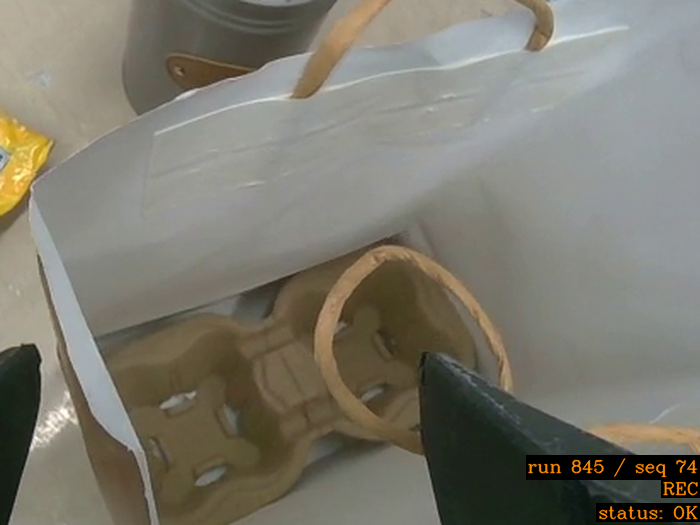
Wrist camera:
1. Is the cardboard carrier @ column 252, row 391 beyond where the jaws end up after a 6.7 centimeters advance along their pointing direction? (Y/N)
Y
